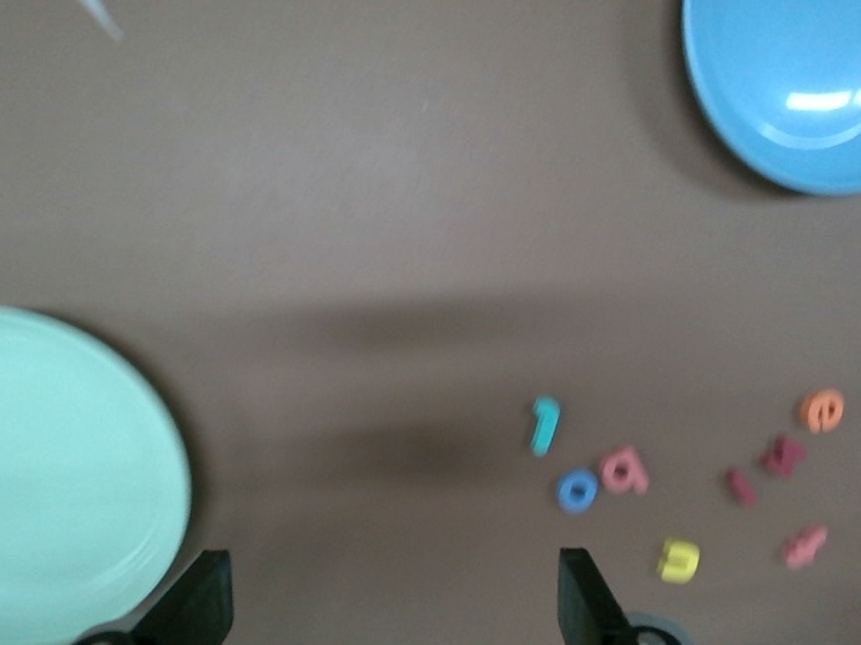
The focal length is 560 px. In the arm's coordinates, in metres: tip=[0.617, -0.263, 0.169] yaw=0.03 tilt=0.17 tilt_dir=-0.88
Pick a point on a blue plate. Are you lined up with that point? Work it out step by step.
Blue plate: at (800, 86)
Where the gripper would land: (383, 389)
Error right in the image ≈ 0.252 m
Error up in the image ≈ 0.171 m
Image right, in the arm's axes = (cos(yaw), sin(yaw)) = (cos(0.03), sin(0.03)) = (1.000, 0.030)
Image up, in the arm's axes = (-sin(yaw), cos(yaw)) = (-0.030, 1.000)
Move = error right · image right + error up · image up = 0.252 · (1.000, 0.030) + 0.171 · (-0.030, 1.000) = (0.247, 0.179) m
Goal = tip + move = (0.617, -0.263) + (0.247, 0.179) = (0.864, -0.084) m
Length of the move = √(0.247² + 0.179²) = 0.305 m
Lined up (within 0.02 m)? 0.305 ≥ 0.02, so no
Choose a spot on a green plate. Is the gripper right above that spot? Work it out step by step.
Green plate: at (55, 472)
Where the gripper would land: (383, 389)
Error right in the image ≈ -0.191 m
Error up in the image ≈ -0.037 m
Image right, in the arm's axes = (cos(yaw), sin(yaw)) = (cos(0.03), sin(0.03)) = (1.000, 0.030)
Image up, in the arm's axes = (-sin(yaw), cos(yaw)) = (-0.030, 1.000)
Move = error right · image right + error up · image up = -0.191 · (1.000, 0.030) + (-0.037) · (-0.030, 1.000) = (-0.190, -0.043) m
Goal = tip + move = (0.617, -0.263) + (-0.190, -0.043) = (0.427, -0.306) m
Length of the move = √((-0.190)² + (-0.043)²) = 0.195 m
Lined up (within 0.02 m)? 0.195 ≥ 0.02, so no
